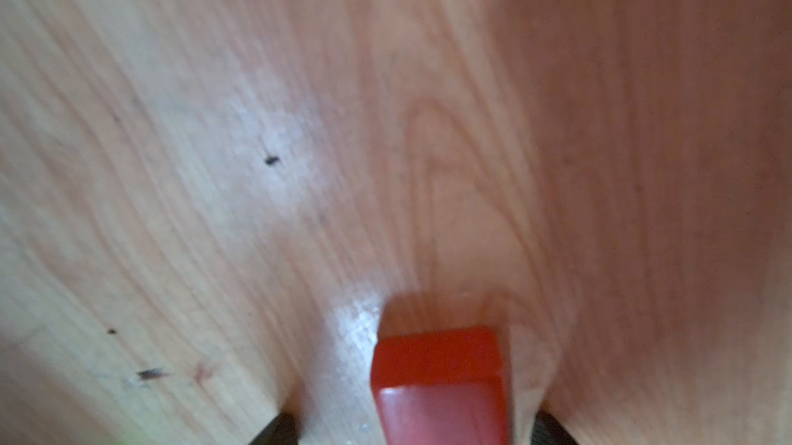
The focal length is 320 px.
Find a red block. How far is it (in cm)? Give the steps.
Position in the image: (436, 373)
Opposite edges: (386, 441), (507, 426)
Size in pixels = sqrt((507 - 386)^2 + (441 - 426)^2) = 122 px
True size ≈ 2.9 cm
Distance from the camera = focal length * true size / size in pixels = 320 * 2.9 / 122 = 7.6 cm
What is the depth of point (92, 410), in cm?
9.1
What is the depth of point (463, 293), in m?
0.074
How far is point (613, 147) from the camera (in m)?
0.060
